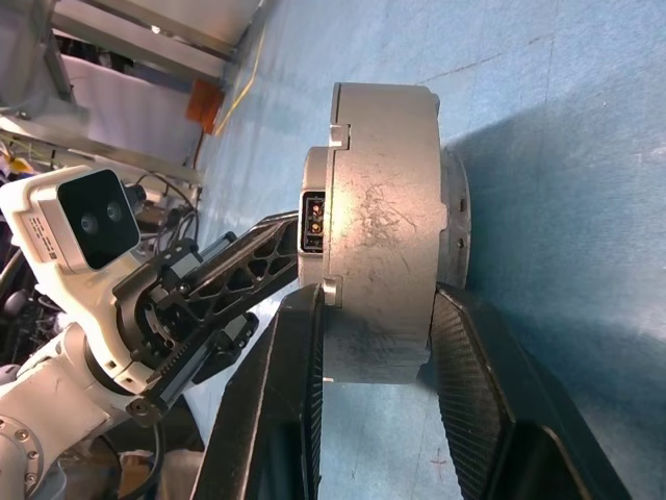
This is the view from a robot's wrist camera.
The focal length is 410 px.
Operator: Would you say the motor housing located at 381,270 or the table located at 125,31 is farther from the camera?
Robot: The table.
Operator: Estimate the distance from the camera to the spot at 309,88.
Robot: 35.3 centimeters.
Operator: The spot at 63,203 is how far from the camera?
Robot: 15.9 centimeters.
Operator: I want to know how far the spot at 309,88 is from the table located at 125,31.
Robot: 76.7 centimeters.
